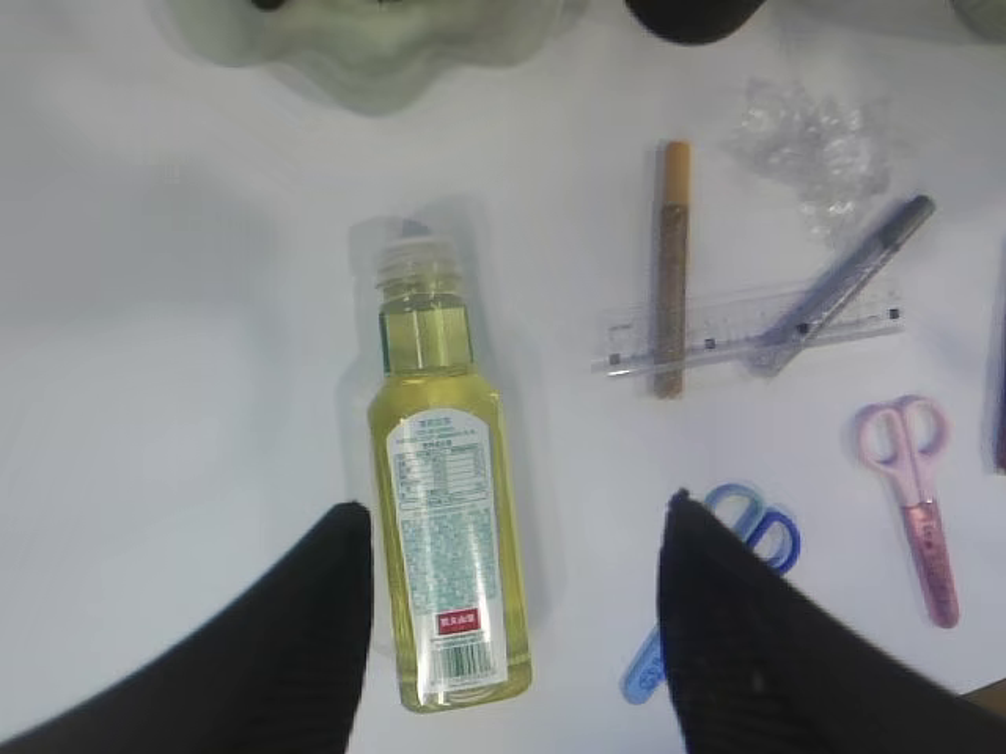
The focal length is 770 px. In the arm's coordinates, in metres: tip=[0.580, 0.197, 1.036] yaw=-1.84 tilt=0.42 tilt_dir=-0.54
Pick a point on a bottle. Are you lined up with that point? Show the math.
Bottle: pixel (448, 505)
Where the gripper would land: (452, 443)
Error right in the picture ≈ -0.001 m
Error up in the picture ≈ -0.025 m
Picture right, in the arm's axes = (cos(yaw), sin(yaw)) = (cos(-1.84), sin(-1.84)) = (-0.266, -0.964)
Picture up, in the arm's axes = (-sin(yaw), cos(yaw)) = (0.964, -0.266)
Move = error right × picture right + error up × picture up = -0.001 × (-0.266, -0.964) + (-0.025) × (0.964, -0.266) = (-0.024, 0.008) m
Target = tip + move = (0.580, 0.197) + (-0.024, 0.008) = (0.556, 0.205) m
Length of the move = √((-0.024)² + 0.008²) = 0.025 m
Lined up (within 0.02 m)? 0.025 ≥ 0.02, so no
